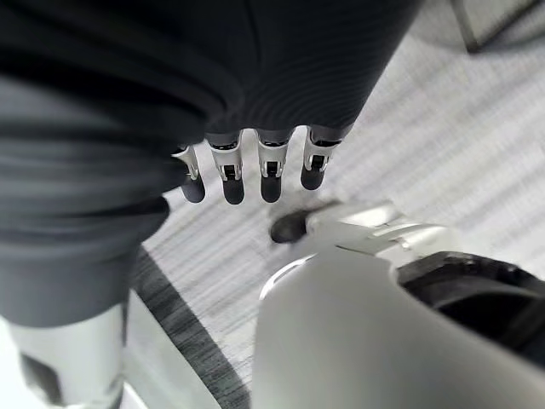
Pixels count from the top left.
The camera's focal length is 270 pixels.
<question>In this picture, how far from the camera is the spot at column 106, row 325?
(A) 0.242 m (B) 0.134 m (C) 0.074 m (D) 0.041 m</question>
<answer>C</answer>
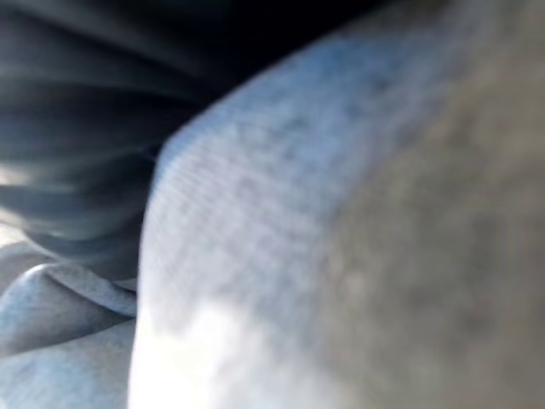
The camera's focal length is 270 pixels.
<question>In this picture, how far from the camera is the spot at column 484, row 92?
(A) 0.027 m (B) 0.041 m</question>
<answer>B</answer>
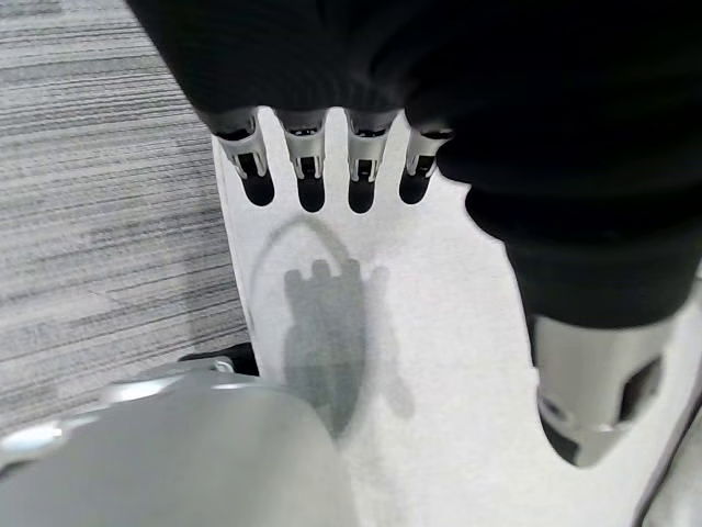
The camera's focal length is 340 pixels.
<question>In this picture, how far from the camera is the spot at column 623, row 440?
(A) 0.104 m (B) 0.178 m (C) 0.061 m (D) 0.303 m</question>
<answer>D</answer>
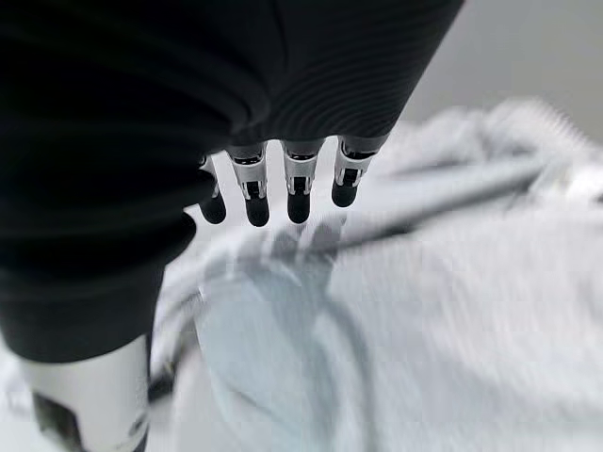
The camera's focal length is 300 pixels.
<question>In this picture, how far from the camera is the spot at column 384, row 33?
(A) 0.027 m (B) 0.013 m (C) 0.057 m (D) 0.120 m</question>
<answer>C</answer>
